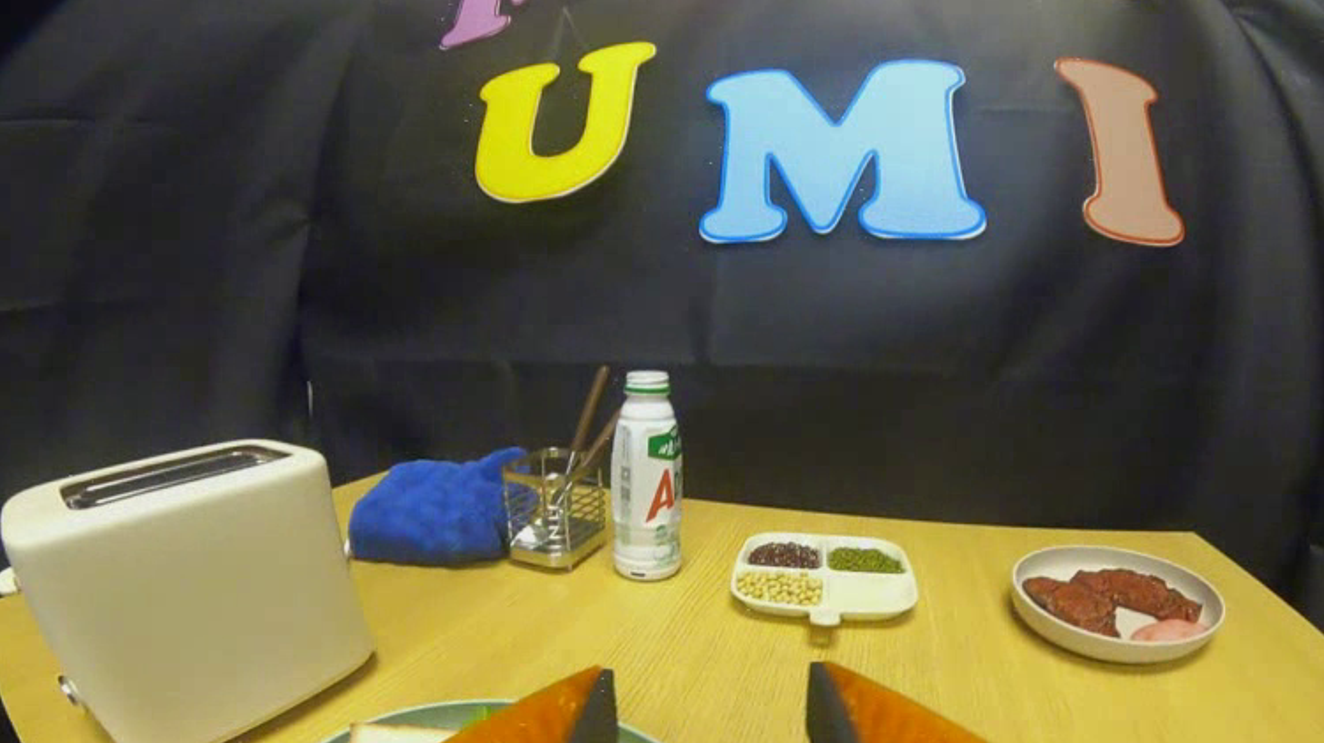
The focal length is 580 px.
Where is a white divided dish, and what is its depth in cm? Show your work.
Pixel: (823, 577)
Endpoints: (731, 576), (917, 585)
Apparent size = sqrt((917 - 731)^2 + (585 - 576)^2) = 186 px
True size ≈ 16.2 cm
Distance from the camera = focal length * true size / apparent size = 580 * 16.2 / 186 = 50.5 cm
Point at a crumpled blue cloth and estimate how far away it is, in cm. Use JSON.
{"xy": [428, 510], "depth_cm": 51.4}
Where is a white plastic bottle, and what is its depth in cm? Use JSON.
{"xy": [646, 477], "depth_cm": 49.9}
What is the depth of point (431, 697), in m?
0.305
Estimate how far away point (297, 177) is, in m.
0.823
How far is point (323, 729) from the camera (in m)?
0.248
